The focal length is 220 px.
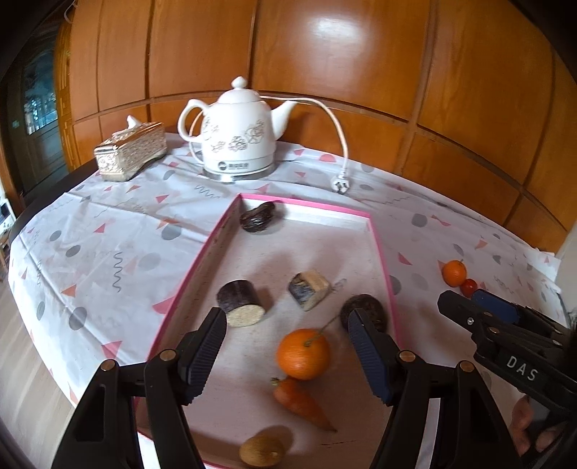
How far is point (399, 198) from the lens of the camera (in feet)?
1.331

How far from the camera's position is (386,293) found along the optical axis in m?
0.200

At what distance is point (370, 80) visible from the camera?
1.106 feet

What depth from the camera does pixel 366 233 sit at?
0.284m

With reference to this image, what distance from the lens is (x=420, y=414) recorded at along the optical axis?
4.3 cm

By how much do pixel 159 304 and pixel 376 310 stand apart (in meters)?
0.207

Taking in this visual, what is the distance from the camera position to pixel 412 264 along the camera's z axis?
0.904 ft

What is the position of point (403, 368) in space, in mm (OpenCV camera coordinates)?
(44, 44, 66)

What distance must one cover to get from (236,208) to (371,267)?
0.190 metres

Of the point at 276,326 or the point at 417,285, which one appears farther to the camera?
the point at 417,285

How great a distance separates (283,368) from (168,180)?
1.317 feet

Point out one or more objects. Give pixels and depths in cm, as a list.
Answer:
- orange [303,354]: 14.0 cm
- pink tray [377,254]: 24.0 cm

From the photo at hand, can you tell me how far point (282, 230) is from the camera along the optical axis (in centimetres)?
28.8

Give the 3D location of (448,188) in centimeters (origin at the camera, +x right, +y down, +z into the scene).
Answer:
(40.0, -15.5, 42.3)

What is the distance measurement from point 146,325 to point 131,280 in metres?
0.068

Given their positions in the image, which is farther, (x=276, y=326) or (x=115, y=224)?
(x=115, y=224)

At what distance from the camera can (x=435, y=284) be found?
25.5 cm

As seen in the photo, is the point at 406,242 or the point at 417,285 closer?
the point at 417,285
